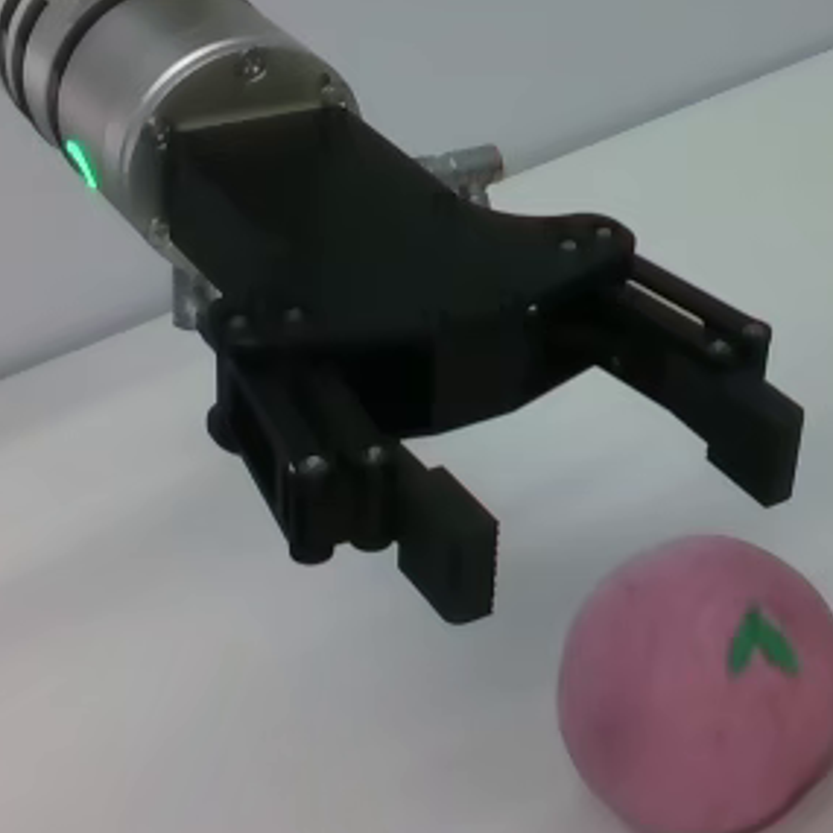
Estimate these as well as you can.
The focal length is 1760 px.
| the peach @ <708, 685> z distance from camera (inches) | 15.4 |
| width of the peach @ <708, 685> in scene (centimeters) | 6.7 |
